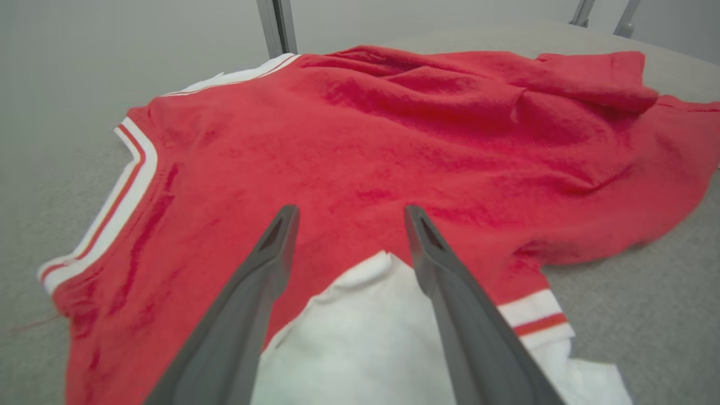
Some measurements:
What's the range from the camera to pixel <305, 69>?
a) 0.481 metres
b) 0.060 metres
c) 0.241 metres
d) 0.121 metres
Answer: c) 0.241 metres
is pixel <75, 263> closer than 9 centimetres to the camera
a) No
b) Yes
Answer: a) No
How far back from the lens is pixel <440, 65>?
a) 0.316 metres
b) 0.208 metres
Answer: b) 0.208 metres
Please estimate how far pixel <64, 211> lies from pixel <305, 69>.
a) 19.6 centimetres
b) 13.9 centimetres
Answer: a) 19.6 centimetres
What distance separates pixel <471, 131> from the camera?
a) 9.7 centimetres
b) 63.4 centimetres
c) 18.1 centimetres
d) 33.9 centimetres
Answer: c) 18.1 centimetres
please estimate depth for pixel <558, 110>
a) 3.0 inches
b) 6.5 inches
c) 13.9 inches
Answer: b) 6.5 inches
